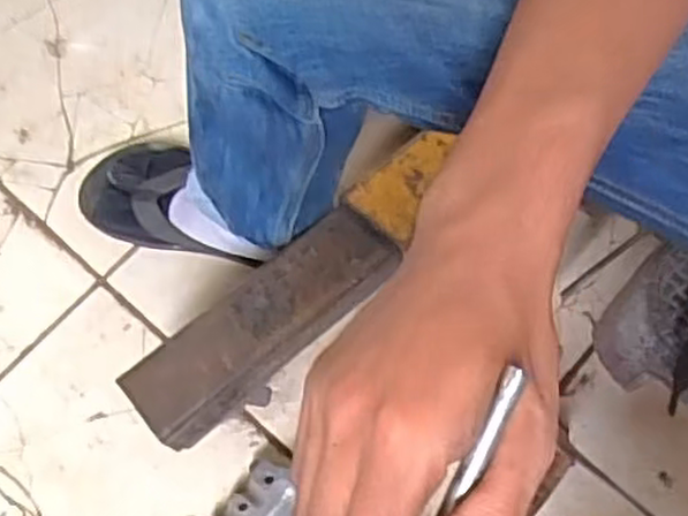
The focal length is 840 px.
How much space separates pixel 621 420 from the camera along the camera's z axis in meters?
0.779

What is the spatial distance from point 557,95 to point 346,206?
1.311ft

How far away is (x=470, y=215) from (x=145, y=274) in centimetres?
61.3

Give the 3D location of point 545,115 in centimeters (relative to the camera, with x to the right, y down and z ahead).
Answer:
(7.0, -5.0, 29.1)

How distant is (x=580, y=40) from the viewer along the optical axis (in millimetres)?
299

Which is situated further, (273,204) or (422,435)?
(273,204)

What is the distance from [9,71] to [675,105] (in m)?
0.750

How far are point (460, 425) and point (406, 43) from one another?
0.215 metres

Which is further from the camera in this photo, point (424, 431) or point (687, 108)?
point (687, 108)

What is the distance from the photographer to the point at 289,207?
24.99 inches

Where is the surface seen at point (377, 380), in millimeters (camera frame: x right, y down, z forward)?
(10, 37, 256)

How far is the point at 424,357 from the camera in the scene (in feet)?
0.840

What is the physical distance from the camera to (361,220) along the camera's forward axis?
0.682 meters

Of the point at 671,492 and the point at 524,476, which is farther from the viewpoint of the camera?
the point at 671,492

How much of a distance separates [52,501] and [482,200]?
2.048 feet

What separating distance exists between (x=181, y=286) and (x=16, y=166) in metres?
0.217

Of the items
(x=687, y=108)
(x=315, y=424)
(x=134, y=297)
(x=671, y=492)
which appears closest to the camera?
(x=315, y=424)

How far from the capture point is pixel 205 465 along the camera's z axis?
0.781 metres

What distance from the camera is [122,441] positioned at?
2.580 feet

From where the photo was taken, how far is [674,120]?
1.315 ft

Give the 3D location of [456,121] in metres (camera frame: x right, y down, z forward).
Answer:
(0.058, -0.070, 0.430)

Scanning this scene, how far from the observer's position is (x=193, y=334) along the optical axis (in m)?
0.653

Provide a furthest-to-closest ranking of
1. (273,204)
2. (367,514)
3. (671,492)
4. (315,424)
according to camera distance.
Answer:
1. (671,492)
2. (273,204)
3. (315,424)
4. (367,514)
